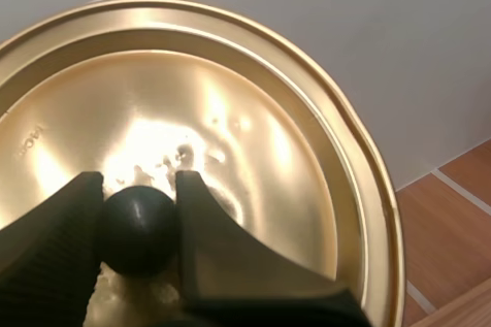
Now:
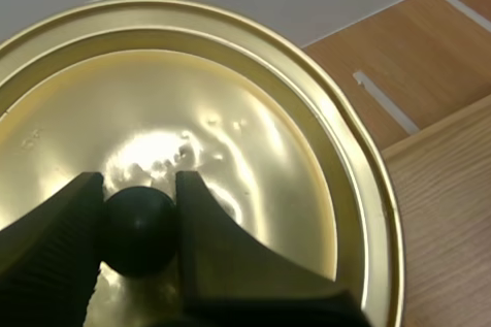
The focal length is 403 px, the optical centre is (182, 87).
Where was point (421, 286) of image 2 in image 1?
out of view
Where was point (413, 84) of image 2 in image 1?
[426, 263]
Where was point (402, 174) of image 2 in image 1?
out of view
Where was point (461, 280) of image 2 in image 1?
out of view
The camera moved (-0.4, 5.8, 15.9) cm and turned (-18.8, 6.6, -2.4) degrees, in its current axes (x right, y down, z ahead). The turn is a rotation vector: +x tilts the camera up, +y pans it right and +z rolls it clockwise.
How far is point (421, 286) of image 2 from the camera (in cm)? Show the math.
Match in image 1: out of view, so can't triangulate
Depth ≈ 30.0 cm
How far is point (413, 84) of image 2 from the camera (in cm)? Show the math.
Match in image 1: (426, 263)
Lens distortion: small
With the camera's turn undone = (426, 263) rotated by (18.8, -6.6, 2.4) degrees = (346, 123)
Shift in x = 346 - 413 = -67 px
Pixels from centre = 346 - 182 = 164 px
Depth = (focal length · move right - pixels from centre · move ahead) / shift = (403 · (-0.4) - 164 · 15.9) / (-67) = (-161.2 - 2607.6) / (-67) = -2768.8 / (-67) = 41.3 cm
